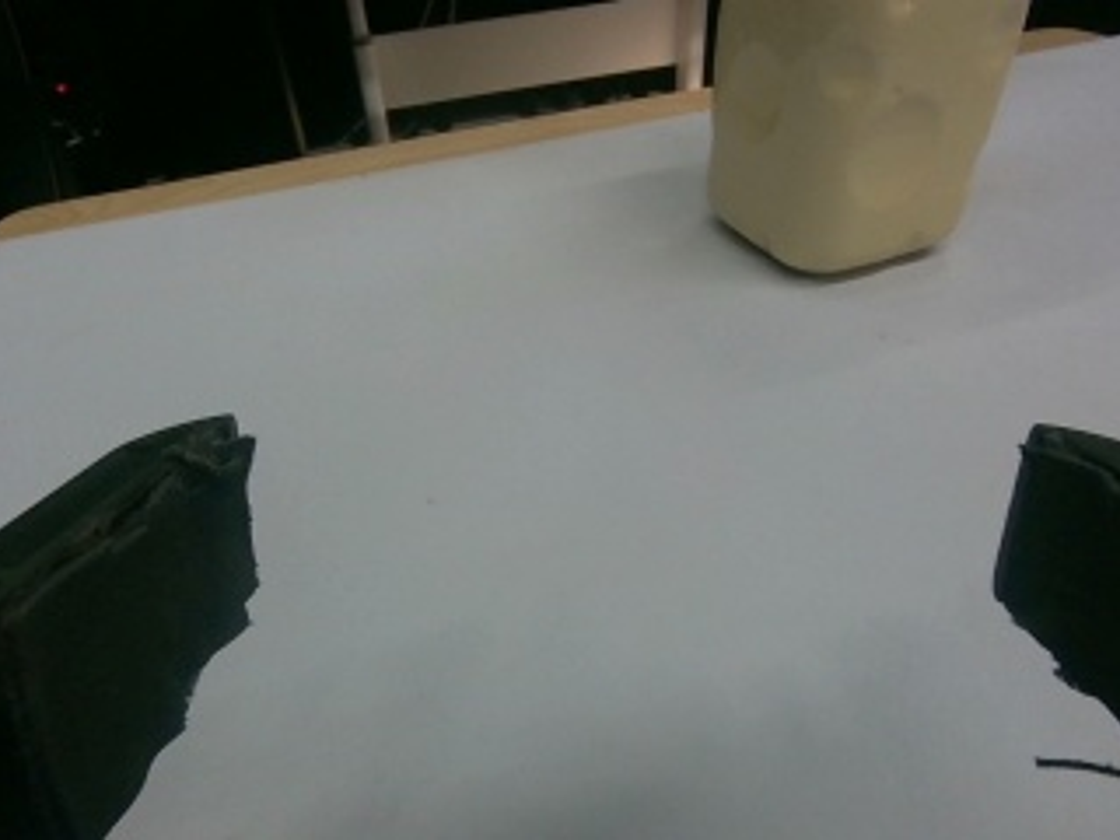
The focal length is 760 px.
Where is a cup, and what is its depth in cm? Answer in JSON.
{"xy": [855, 120], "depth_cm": 25.0}
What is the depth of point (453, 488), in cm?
21.8
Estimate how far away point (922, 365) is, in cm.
25.0
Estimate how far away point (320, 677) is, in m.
0.174
